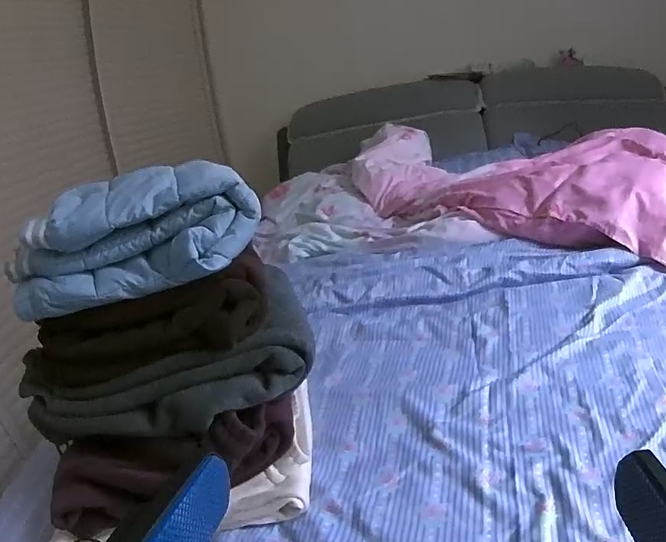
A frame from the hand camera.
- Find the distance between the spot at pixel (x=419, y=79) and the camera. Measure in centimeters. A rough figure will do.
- 213 centimeters.
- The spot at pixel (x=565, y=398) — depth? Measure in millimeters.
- 461 millimeters.
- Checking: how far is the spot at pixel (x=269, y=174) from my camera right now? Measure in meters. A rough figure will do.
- 2.49 meters.
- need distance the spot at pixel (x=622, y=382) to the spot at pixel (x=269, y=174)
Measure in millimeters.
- 2242 millimeters.
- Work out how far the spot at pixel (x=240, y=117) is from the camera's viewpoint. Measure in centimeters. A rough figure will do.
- 243 centimeters.
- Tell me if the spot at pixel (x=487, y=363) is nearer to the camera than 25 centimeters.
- Nope.
